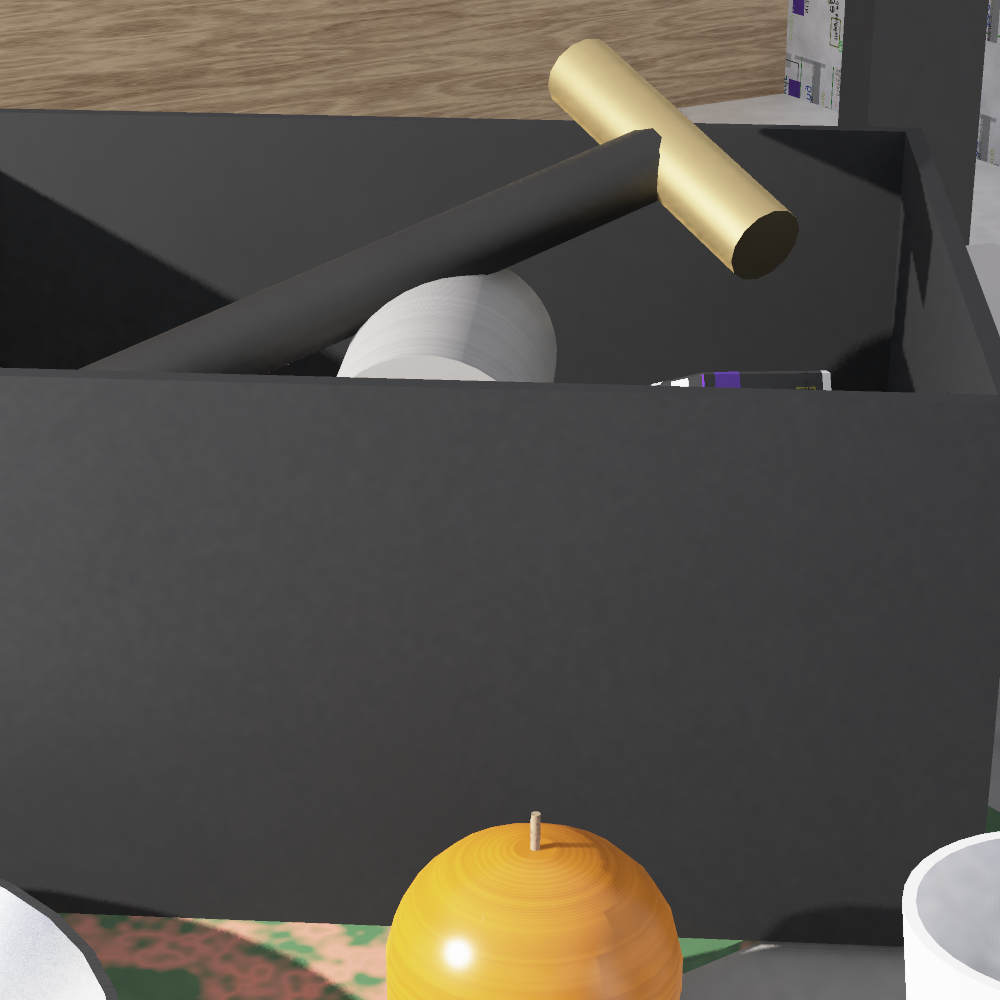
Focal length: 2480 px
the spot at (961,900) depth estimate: 58.0 cm
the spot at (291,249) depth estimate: 96.3 cm
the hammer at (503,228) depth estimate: 80.0 cm
